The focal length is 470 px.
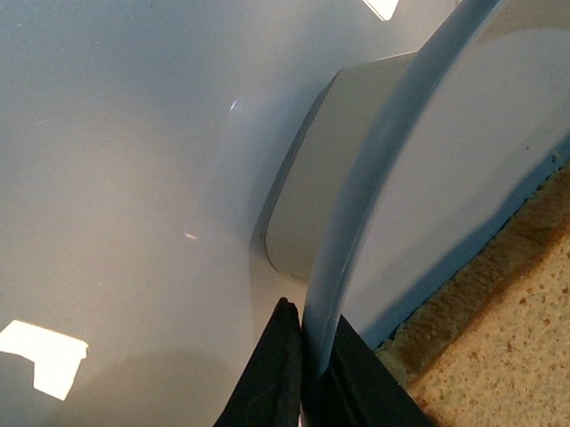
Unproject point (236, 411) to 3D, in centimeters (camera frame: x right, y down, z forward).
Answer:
(-0.7, 2.9, 6.8)

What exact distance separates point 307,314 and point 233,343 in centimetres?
38.0

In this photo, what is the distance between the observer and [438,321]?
126mm

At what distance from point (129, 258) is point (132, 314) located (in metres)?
0.048

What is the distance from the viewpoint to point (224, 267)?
1.434 ft

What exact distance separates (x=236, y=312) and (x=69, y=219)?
0.178 metres

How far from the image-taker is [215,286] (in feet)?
1.419

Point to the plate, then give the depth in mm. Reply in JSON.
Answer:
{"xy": [472, 150], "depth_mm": 128}

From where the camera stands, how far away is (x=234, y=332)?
448 mm

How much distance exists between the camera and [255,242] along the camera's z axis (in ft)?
1.494

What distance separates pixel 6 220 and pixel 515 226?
0.331m

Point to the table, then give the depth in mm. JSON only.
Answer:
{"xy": [65, 139], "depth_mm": 350}

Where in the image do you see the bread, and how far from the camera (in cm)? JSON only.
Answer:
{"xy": [542, 361], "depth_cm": 13.6}

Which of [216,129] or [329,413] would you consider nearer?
[329,413]

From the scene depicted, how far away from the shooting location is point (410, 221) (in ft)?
0.398

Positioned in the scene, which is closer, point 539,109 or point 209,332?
point 539,109

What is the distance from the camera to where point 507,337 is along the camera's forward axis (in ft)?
0.424

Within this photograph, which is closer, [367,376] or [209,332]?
[367,376]

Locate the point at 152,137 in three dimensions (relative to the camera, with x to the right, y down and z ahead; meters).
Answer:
(-0.113, -0.065, 0.391)

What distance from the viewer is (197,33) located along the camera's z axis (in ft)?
1.346
